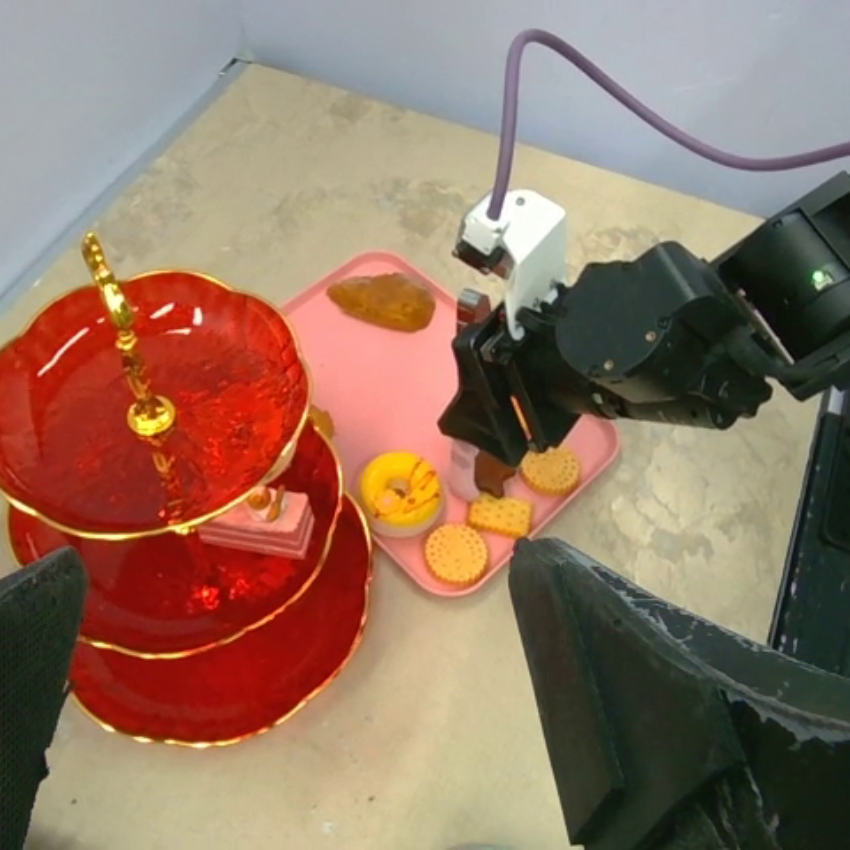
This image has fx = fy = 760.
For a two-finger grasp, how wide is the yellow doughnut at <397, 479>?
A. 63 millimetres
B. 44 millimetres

A

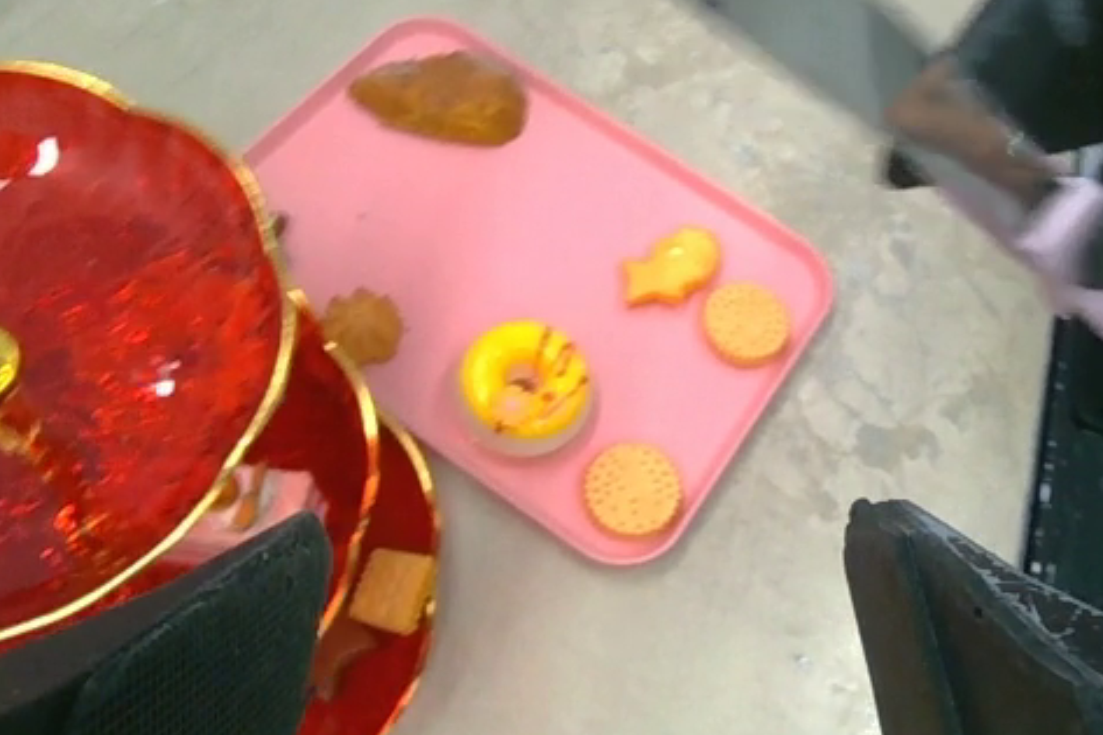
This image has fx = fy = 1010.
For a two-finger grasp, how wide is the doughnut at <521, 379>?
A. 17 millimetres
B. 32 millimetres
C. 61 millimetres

C

